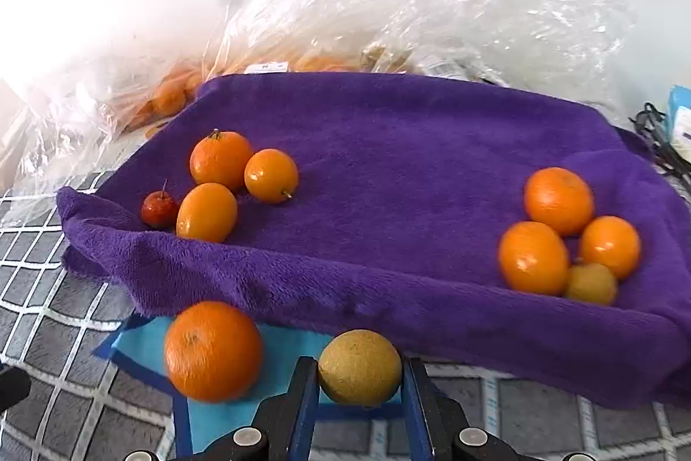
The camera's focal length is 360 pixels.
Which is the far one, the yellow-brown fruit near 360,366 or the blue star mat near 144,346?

the blue star mat

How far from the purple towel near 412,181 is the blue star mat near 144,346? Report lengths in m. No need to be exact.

about 0.17 m

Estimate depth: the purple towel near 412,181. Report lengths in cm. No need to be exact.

about 21 cm

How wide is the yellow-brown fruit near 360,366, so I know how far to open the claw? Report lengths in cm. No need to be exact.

about 3 cm

